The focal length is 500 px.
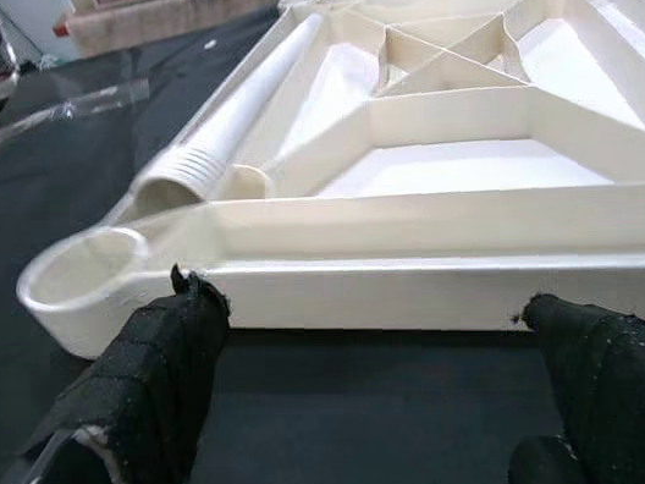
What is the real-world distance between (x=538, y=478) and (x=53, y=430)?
0.250ft

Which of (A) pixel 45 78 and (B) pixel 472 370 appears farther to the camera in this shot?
(A) pixel 45 78

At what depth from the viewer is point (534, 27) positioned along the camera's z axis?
0.395m

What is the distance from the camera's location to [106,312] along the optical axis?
0.644ft

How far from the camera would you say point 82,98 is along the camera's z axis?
0.546m

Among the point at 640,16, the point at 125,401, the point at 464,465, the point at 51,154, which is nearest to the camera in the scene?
the point at 125,401

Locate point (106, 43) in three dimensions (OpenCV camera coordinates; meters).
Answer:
(-0.414, -0.383, 0.977)

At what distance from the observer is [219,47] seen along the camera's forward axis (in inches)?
24.17

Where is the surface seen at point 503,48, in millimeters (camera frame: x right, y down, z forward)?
(131, -140, 352)

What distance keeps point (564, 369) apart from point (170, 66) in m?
0.585

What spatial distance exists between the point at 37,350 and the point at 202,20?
0.901 m

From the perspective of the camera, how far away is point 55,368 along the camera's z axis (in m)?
0.235

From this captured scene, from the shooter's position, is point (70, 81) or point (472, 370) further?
point (70, 81)

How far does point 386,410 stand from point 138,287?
0.099 m

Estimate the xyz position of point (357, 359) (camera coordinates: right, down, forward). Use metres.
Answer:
(0.014, 0.047, 0.197)

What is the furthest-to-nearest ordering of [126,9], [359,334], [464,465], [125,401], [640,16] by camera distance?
[126,9]
[640,16]
[359,334]
[464,465]
[125,401]

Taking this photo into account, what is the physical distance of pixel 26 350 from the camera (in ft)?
0.818

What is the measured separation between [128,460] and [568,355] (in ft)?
0.239

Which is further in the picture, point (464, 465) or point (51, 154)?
point (51, 154)

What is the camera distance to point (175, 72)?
55.9 cm

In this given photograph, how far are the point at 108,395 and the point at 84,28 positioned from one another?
1.073 meters

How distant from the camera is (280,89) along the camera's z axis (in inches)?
13.83

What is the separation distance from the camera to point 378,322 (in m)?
0.199
